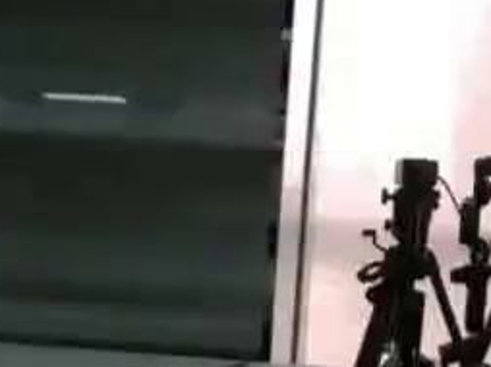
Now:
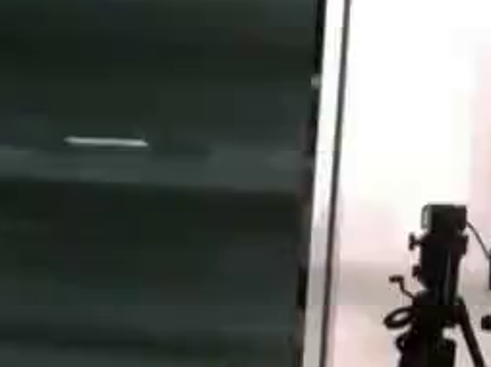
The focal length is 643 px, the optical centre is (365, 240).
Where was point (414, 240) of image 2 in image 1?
[387, 195]
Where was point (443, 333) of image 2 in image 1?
[413, 285]
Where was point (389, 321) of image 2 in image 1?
[362, 275]
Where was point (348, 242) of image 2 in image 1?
[323, 196]
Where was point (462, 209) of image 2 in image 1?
[434, 164]
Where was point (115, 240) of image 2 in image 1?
[88, 193]
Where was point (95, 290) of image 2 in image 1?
[70, 243]
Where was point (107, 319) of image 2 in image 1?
[82, 272]
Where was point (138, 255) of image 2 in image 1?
[112, 209]
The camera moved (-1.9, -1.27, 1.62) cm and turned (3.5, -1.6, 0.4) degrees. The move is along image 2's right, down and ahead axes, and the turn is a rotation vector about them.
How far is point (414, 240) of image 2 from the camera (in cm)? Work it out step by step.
Match in image 1: (387, 195)
Lens distortion: small
Without the rotation = (387, 195) rotated by (-3.5, 1.6, -0.4) degrees = (405, 234)
Parallax in x = 405 - 414 = -9 px, too small to triangulate
Estimated depth ≈ 127.1 cm
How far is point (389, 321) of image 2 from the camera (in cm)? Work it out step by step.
Match in image 1: (362, 275)
Lens distortion: small
Without the rotation = (362, 275) rotated by (-3.5, 1.6, -0.4) degrees = (380, 315)
Parallax in x = 380 - 389 = -9 px, too small to triangulate
Estimated depth ≈ 141.8 cm
